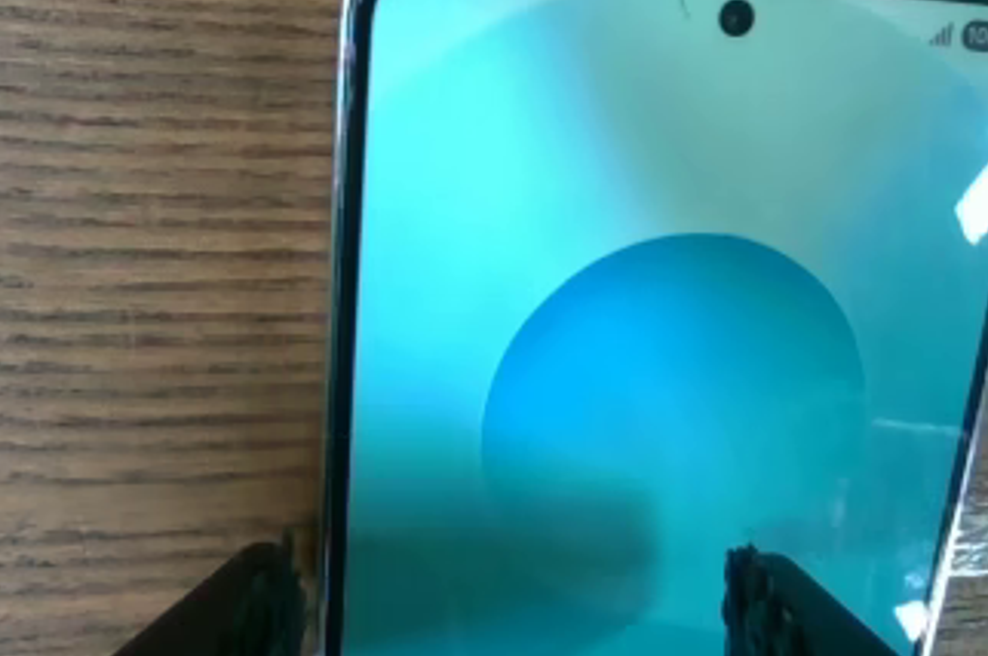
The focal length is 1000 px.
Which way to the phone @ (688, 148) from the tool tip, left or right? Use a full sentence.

The lateral correction needed for the phone @ (688, 148) is to the right.

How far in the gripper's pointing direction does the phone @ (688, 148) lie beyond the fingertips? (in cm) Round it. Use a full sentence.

The along-axis distance from the fingertips to the phone @ (688, 148) works out to 2 cm.

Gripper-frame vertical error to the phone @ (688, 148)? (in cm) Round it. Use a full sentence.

The gripper's vertical error to the phone @ (688, 148), expressed in its own frame, is 4 cm up.

